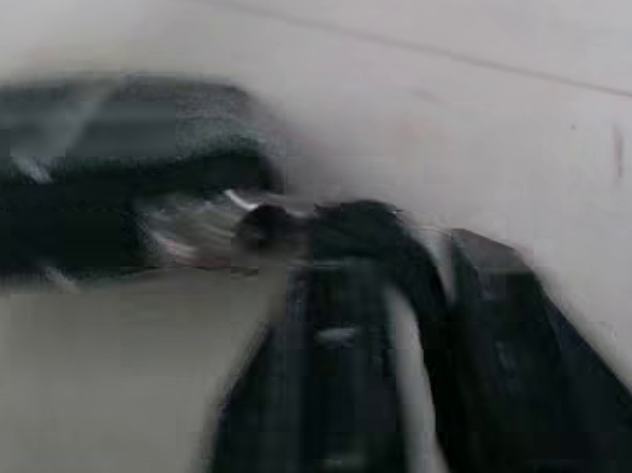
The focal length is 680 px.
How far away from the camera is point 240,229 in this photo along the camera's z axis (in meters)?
0.10

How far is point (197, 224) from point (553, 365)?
0.05m

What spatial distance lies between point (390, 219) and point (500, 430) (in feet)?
0.12

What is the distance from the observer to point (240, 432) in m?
0.07

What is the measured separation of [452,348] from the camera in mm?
74

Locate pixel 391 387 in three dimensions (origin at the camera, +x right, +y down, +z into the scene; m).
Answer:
(0.007, 0.014, 0.066)

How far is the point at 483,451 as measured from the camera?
65mm

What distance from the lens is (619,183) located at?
0.555ft

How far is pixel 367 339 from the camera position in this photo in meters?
0.07

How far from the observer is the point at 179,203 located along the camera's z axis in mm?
98

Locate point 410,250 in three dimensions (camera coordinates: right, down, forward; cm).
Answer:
(1.2, 0.2, 8.3)

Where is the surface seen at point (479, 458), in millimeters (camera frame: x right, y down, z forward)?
(16, 21, 65)

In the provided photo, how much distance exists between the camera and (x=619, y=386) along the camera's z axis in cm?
6.7

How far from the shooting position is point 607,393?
6.6 cm
